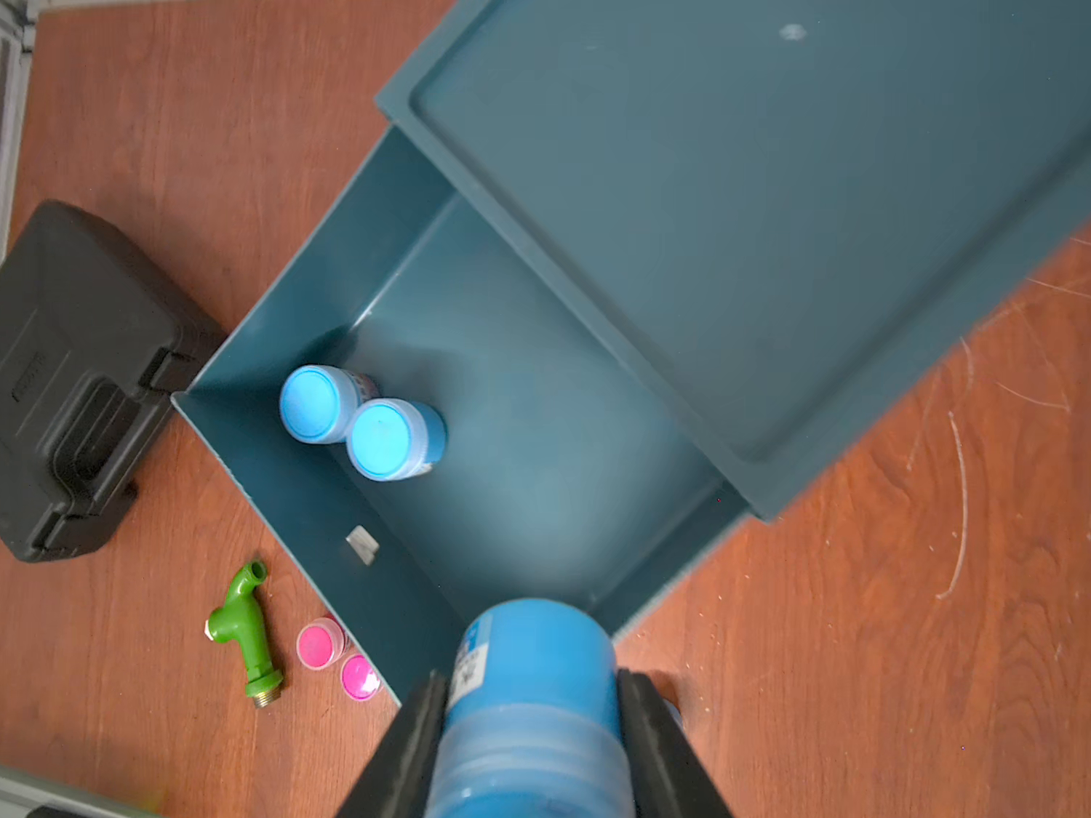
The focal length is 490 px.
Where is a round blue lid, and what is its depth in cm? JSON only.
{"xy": [308, 392], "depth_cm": 22.5}
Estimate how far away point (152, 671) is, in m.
0.434
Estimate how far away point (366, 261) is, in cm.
24.1
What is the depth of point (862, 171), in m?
0.141
